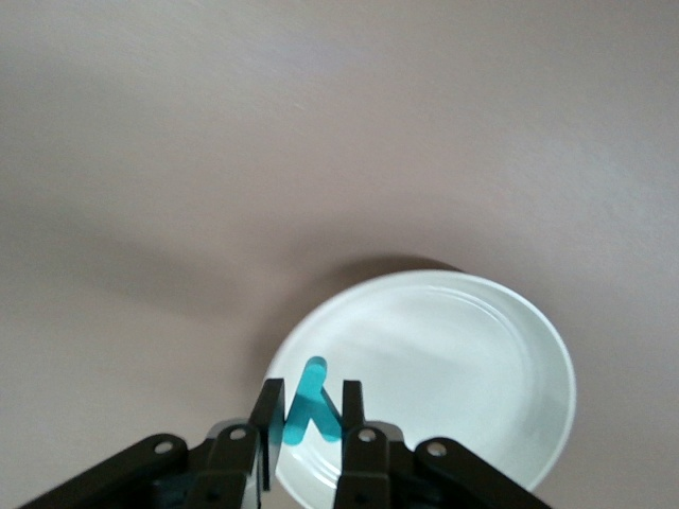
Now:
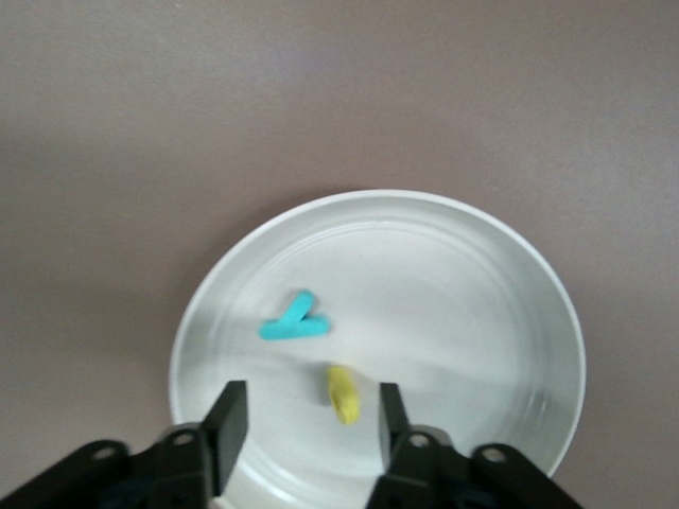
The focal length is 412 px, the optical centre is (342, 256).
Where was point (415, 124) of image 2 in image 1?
[473, 216]
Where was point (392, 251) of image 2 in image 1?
[441, 310]
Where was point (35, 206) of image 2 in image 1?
[161, 247]
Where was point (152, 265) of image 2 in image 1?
[249, 302]
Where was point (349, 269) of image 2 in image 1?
[406, 321]
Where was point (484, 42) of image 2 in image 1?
[534, 160]
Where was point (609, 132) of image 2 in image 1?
[617, 235]
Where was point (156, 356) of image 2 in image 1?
[241, 372]
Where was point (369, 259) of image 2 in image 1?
[423, 314]
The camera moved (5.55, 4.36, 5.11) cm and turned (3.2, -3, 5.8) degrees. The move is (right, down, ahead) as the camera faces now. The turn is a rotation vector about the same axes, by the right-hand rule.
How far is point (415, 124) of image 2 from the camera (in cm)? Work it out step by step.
Same point in image 1: (473, 216)
Lens distortion: small
Corrected for the turn = (473, 216) rotated by (-3.2, 3, -5.8) degrees = (493, 224)
Parallax in y = 224 - 124 = 100 px
Pixels from centre = 224 - 256 = -32 px
Depth = (focal length * move down - pixels from centre * move ahead) / parallax = (412 * 4.36 - (-32) * 5.11) / 100 = (1796.32 - (-163.52)) / 100 = 1959.84 / 100 = 19.6 cm
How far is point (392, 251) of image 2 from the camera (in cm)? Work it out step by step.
Same point in image 1: (441, 310)
Lens distortion: small
Corrected for the turn = (441, 310) rotated by (-3.2, 3, -5.8) degrees = (471, 323)
Parallax in x = 471 - 392 = 79 px
Pixels from centre = 471 - 342 = 129 px
Depth = (focal length * move right - pixels from centre * move ahead) / parallax = (412 * 5.55 - 129 * 5.11) / 79 = (2286.6 - 659.19) / 79 = 1627.41 / 79 = 20.6 cm
